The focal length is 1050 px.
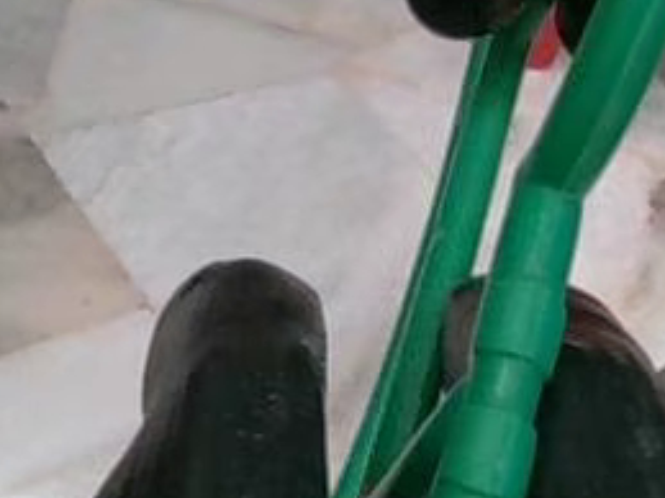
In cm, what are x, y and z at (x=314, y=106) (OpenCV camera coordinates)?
(-1.8, -14.5, 105.8)

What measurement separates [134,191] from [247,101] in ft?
0.513

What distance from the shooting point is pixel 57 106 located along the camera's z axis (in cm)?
102.7

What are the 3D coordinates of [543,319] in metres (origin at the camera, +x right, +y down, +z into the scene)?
(0.014, 0.005, 0.071)

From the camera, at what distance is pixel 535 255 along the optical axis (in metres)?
0.074

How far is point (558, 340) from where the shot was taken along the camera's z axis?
0.235 ft

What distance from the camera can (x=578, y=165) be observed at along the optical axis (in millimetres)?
73

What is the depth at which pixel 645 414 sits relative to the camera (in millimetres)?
65

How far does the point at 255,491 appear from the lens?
61mm

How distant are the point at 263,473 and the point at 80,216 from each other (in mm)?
930

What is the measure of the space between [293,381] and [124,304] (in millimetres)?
869

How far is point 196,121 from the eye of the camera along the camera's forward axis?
1033mm

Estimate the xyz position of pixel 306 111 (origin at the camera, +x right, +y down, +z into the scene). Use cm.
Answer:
(-2.6, -13.9, 105.3)

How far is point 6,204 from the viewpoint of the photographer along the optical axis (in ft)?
3.156

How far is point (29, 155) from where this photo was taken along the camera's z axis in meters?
0.994

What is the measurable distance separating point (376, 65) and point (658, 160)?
305mm

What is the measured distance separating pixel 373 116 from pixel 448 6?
0.965 m

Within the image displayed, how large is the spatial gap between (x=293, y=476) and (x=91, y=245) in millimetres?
911
